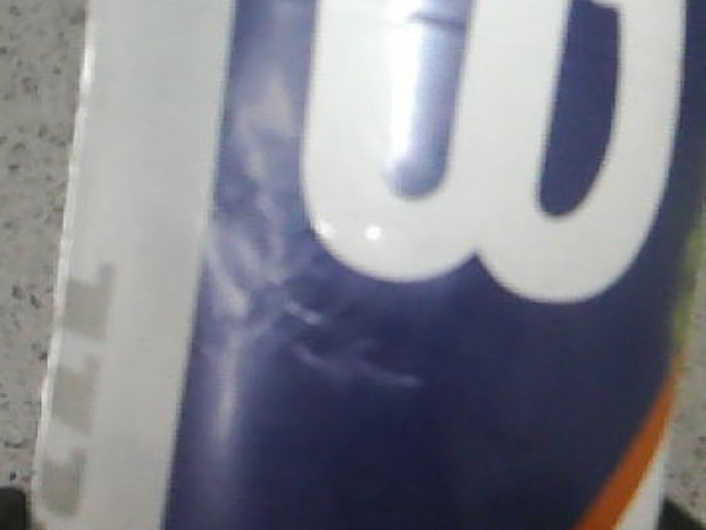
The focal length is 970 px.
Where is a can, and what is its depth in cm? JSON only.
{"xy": [406, 70], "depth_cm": 7.7}
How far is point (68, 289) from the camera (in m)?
0.090
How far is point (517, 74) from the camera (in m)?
0.078
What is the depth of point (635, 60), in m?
0.081
